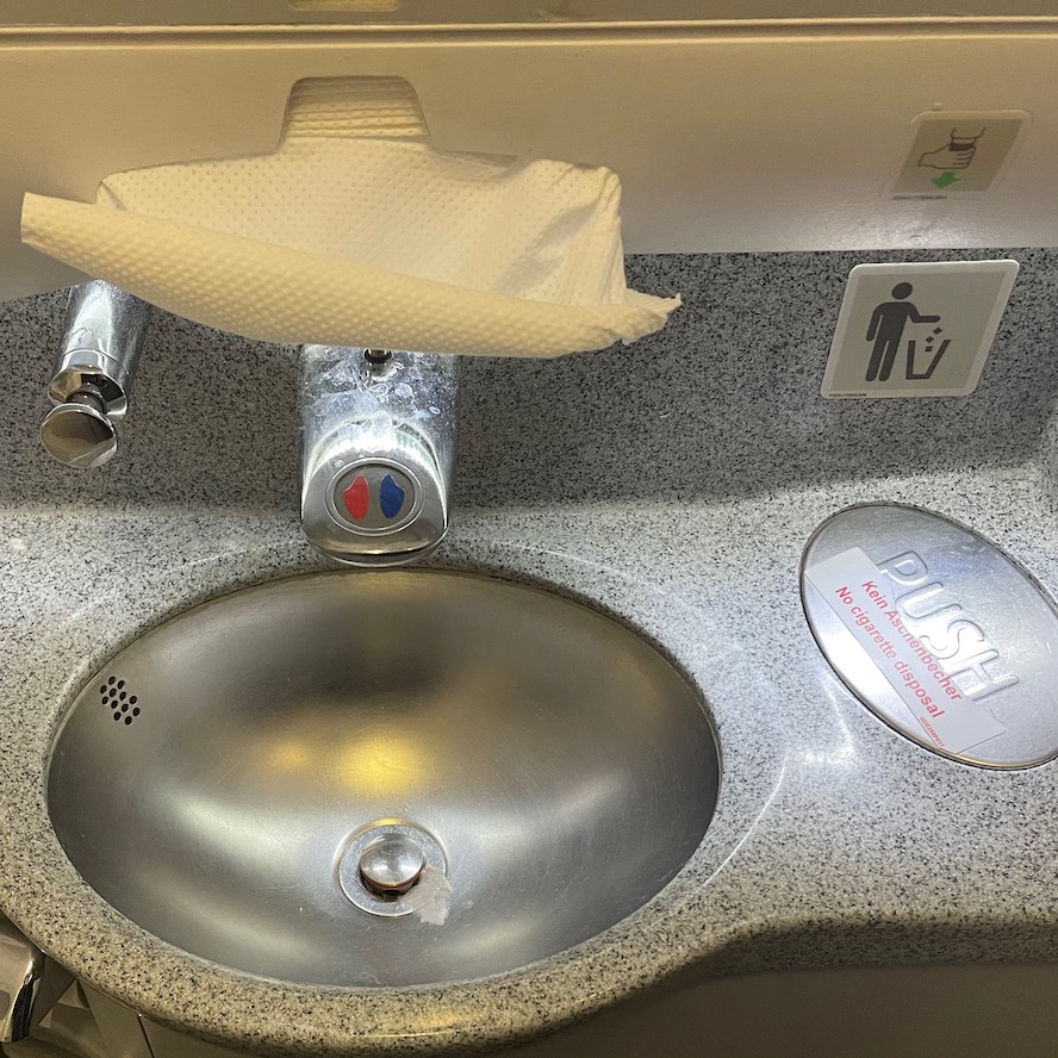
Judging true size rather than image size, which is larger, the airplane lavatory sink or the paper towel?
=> The airplane lavatory sink
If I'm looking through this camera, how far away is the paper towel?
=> Approx. 58.2 cm
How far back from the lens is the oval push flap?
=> Approx. 75.0 cm
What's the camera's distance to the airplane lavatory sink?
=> Approx. 80.7 cm
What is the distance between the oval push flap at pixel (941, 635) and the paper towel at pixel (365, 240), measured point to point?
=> Approx. 31.9 cm
